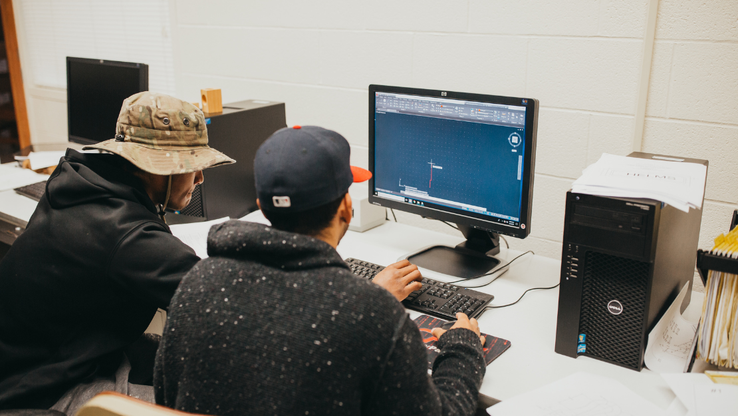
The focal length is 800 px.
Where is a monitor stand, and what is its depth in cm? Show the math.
Position in the image: (462, 255)
Edge pixels: (411, 262), (498, 247)
Size in the image = sqrt((498 - 411)**2 + (262 - 247)**2) = 88 px
Actual size ~ 23.8 cm
Distance = focal length * actual size / size in the image = 800 * 23.8 / 88 = 216.4 cm
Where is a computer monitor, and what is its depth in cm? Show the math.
Position in the image: (455, 168)
Edge pixels: (395, 86), (516, 237)
Size in the image = sqrt((516 - 395)**2 + (237 - 86)**2) = 193 px
Actual size ~ 49.0 cm
Distance = focal length * actual size / size in the image = 800 * 49.0 / 193 = 203.1 cm
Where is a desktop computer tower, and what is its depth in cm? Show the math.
Position in the image: (621, 272)
Edge pixels: (589, 356), (680, 158)
Size in the image = sqrt((680 - 589)**2 + (356 - 158)**2) = 218 px
Actual size ~ 44.3 cm
Distance = focal length * actual size / size in the image = 800 * 44.3 / 218 = 162.6 cm
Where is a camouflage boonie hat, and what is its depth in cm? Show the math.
Position in the image: (162, 135)
Edge pixels: (116, 123), (235, 160)
Size in the image = sqrt((235 - 116)**2 + (160 - 123)**2) = 125 px
Actual size ~ 28.8 cm
Distance = focal length * actual size / size in the image = 800 * 28.8 / 125 = 184.3 cm
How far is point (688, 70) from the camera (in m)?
2.050
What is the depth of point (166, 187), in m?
1.920
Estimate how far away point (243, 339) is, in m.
1.341
